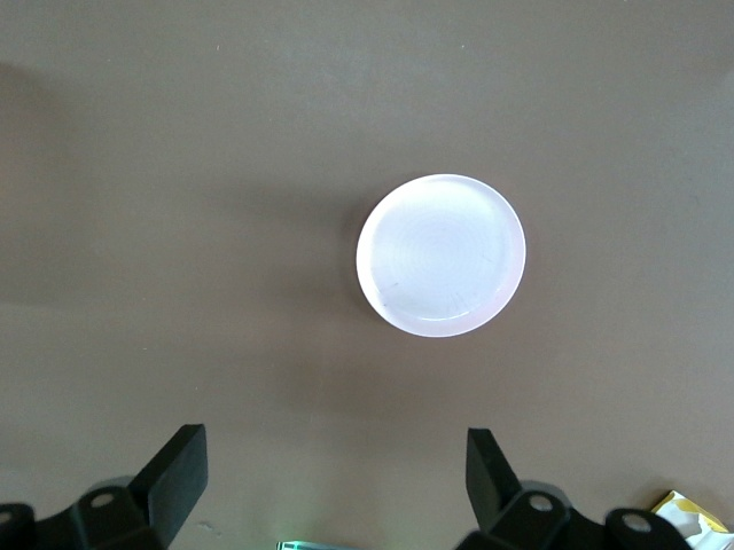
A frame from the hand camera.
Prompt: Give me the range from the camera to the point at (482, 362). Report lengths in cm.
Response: 54.3

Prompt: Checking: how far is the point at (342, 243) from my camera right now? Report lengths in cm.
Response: 49.4

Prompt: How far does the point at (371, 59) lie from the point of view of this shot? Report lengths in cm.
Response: 43.6

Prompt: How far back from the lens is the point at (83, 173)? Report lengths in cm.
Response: 46.6

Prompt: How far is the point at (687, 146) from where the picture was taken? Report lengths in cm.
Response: 46.5

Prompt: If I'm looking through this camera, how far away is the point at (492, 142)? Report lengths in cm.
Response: 46.2

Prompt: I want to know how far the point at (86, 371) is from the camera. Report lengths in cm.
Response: 54.0

